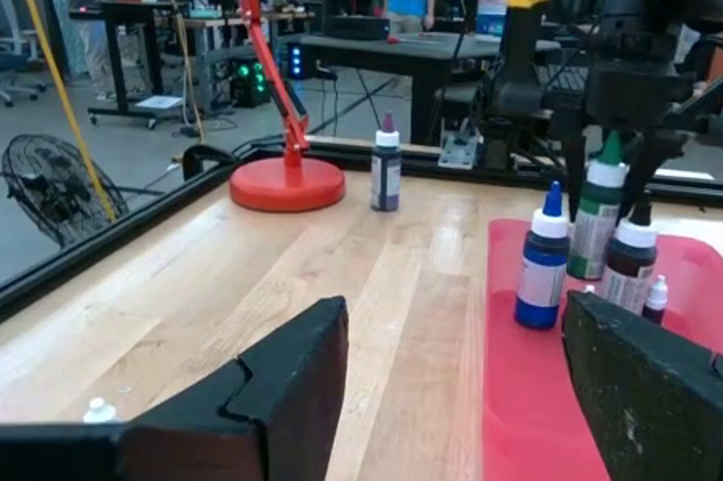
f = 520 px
Measuring sideways from the blue bottle seen at column 547, row 242, which edge of the frame, right or left, could a ruler reach in the shortest distance? Answer: right
Rotate the picture 90 degrees clockwise. Does the white cap seen at column 658, row 299 end up below or above the blue bottle seen at column 547, row 242? Answer: below
Does the white cap seen at column 658, row 299 fall inside the right half of the frame? Answer: yes
